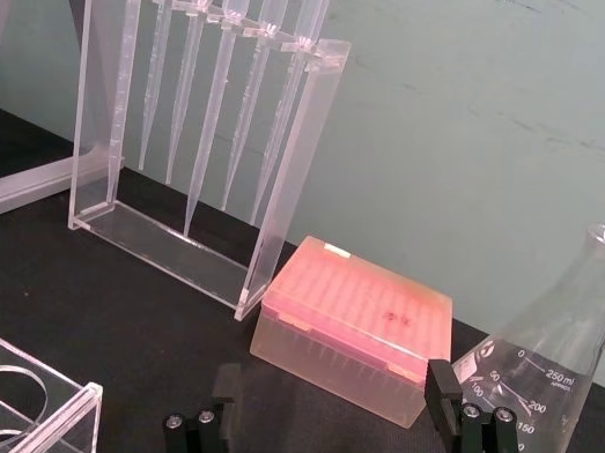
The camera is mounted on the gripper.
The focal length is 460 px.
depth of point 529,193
approx. 609 millimeters
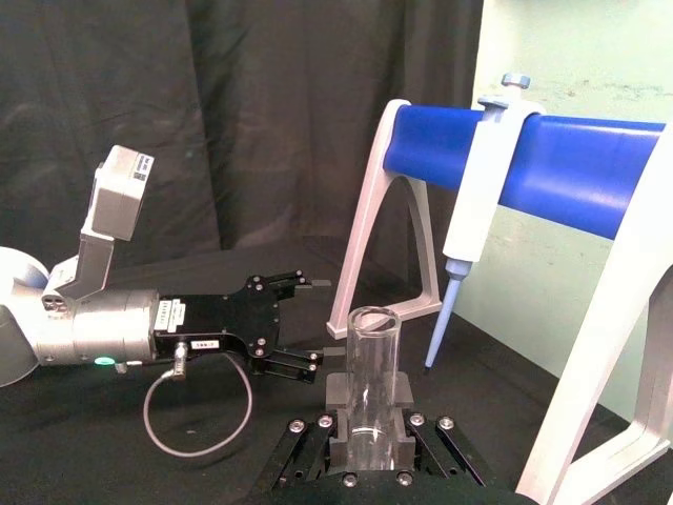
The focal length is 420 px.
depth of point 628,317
approx. 234 millimeters
